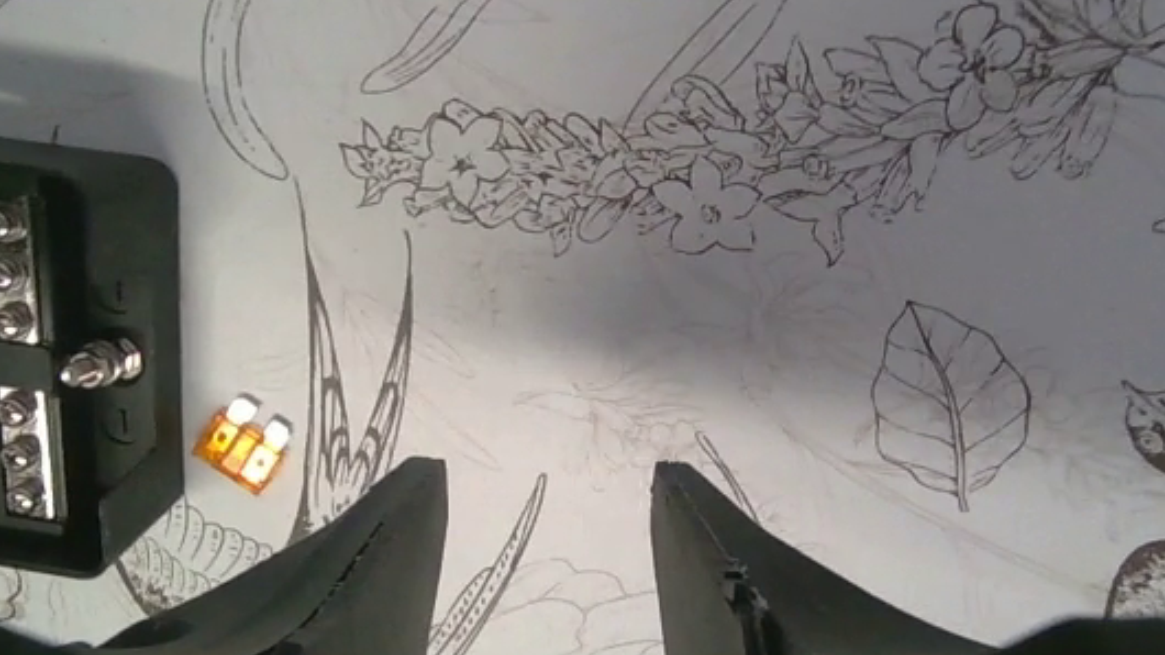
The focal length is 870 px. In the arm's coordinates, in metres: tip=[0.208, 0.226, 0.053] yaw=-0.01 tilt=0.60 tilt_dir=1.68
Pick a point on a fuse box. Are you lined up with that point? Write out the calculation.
Fuse box: pixel (14, 262)
Going straight down, the gripper lands at: (554, 397)
Offset right in the image ≈ -0.103 m
Offset up in the image ≈ 0.033 m
Image right, in the arm's axes = (cos(yaw), sin(yaw)) = (cos(-0.01), sin(-0.01)) = (1.000, -0.010)
Image up, in the arm's axes = (-sin(yaw), cos(yaw)) = (0.010, 1.000)
Move = offset right * image right + offset up * image up = -0.103 * (1.000, -0.010) + 0.033 * (0.010, 1.000) = (-0.103, 0.034) m
Goal = tip + move = (0.208, 0.226) + (-0.103, 0.034) = (0.105, 0.260) m
Length of the move = sqrt((-0.103)^2 + 0.034^2) = 0.108 m
Lined up (within 0.02 m)? 0.108 >= 0.02, so no
